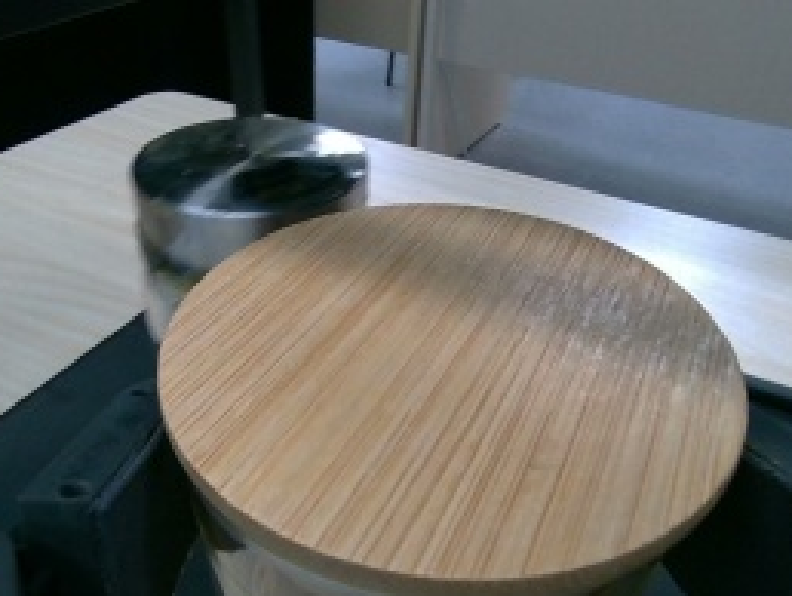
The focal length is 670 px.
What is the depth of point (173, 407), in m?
0.069
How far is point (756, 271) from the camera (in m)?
0.386
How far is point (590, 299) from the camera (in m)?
0.085
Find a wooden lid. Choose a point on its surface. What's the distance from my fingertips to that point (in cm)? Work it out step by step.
Where the fingertips would meet: at (410, 420), depth ≈ 11.2 cm
Wooden lid: at (455, 400), depth ≈ 7.1 cm
Ahead = object depth − fingertip depth = 7.1 − 11.2 = -4.1 cm
Right of the fingertips ≈ 0.1 cm
Down from the fingertips ≈ -0.5 cm
Distance = √(ahead² + right² + down²) = √((-4.1)² + 0.1² + (-0.5)²) = 4.1 cm
